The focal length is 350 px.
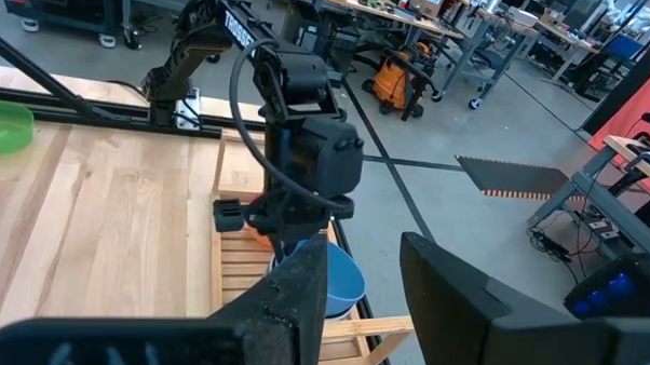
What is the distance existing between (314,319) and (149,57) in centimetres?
308.8

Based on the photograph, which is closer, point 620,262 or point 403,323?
point 403,323

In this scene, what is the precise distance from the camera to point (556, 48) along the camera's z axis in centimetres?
596.1

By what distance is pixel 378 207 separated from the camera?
7.188ft

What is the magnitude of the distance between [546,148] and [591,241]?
1612 mm

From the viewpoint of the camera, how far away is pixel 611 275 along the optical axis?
6.198 feet

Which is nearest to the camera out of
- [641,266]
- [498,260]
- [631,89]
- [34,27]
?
[641,266]

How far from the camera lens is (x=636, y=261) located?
1812 mm

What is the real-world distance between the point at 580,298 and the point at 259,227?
2.345 meters

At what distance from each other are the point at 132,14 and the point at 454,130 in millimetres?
3006

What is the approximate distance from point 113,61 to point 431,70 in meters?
2.463

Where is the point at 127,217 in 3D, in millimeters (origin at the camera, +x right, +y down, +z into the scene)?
(-361, 65, 639)

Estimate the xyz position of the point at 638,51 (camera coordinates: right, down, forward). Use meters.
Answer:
(4.646, -1.942, 5.082)

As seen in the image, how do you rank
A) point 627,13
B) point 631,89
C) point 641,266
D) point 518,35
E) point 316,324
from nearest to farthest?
point 316,324 < point 641,266 < point 518,35 < point 631,89 < point 627,13

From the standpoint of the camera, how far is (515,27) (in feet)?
10.852

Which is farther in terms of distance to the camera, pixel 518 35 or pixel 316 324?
pixel 518 35

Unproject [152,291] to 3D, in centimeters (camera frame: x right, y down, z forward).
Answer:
(-27.7, 17.5, 55.9)

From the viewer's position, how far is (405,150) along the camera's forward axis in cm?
278.3

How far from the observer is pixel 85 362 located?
36 millimetres

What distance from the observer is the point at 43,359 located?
1.41 inches

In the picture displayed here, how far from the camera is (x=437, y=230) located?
221.6 centimetres

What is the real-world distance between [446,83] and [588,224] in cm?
193.9

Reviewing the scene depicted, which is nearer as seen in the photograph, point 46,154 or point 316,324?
point 316,324
